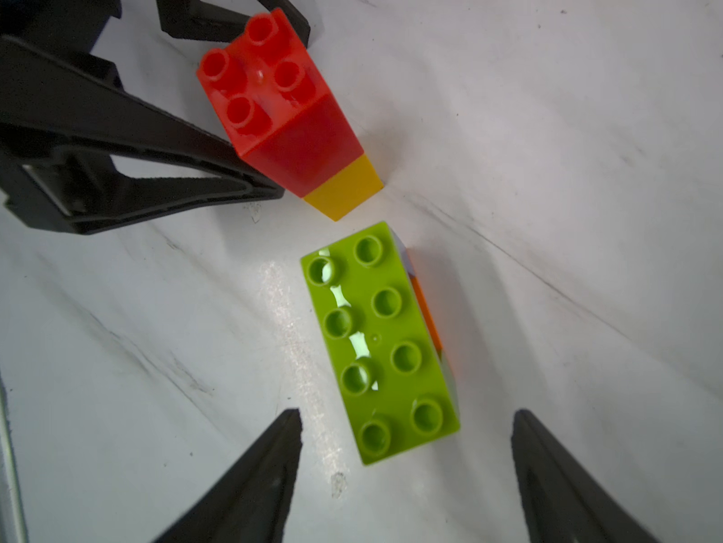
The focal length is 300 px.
[request] Taking the top-left corner as the origin, which would have the maximum y pixel coordinate, the yellow brick located at (356, 182) or the green lego brick located at (389, 366)?
[reply] The green lego brick.
[request] Suppose the yellow brick located at (356, 182) and the green lego brick located at (389, 366) traded spots. Would the yellow brick located at (356, 182) then be nearer the camera than the green lego brick located at (389, 366)?
[reply] Yes.
